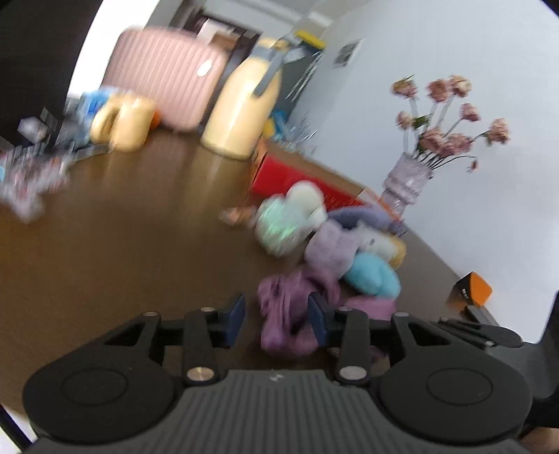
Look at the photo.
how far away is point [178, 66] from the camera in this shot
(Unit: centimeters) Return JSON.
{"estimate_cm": 50.5}
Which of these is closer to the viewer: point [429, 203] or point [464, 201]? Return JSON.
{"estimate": "point [464, 201]"}
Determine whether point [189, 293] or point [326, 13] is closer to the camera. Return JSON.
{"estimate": "point [189, 293]"}
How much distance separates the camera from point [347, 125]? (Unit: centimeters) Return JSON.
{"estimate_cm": 175.8}
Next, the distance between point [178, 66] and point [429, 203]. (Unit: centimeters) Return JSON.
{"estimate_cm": 100.9}
